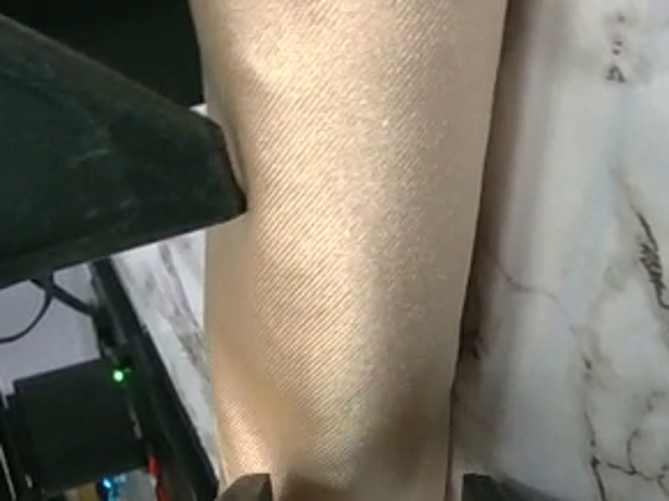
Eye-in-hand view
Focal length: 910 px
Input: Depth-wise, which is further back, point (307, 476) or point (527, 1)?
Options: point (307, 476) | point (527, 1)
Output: point (307, 476)
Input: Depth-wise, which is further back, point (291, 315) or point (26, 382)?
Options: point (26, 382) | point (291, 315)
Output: point (26, 382)
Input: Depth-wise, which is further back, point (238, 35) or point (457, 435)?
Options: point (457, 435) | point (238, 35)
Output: point (457, 435)
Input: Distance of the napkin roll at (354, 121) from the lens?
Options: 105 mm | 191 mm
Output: 105 mm
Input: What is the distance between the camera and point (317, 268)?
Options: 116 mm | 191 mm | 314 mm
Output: 116 mm
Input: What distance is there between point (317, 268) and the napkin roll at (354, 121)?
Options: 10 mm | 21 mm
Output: 21 mm
